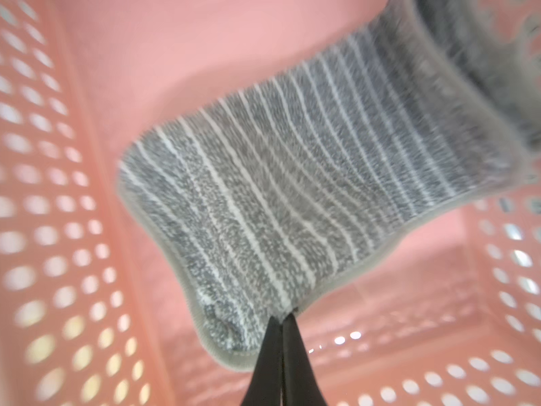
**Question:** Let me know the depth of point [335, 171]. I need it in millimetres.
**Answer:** Roughly 142 millimetres.

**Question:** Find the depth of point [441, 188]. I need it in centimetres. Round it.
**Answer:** Somewhere near 13 centimetres.

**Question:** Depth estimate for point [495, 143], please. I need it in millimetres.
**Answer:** It's about 113 millimetres away.

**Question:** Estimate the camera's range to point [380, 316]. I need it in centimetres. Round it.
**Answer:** Approximately 17 centimetres.

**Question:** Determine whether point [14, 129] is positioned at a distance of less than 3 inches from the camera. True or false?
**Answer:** false

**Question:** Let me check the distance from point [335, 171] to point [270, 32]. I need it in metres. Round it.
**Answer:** roughly 0.11 metres

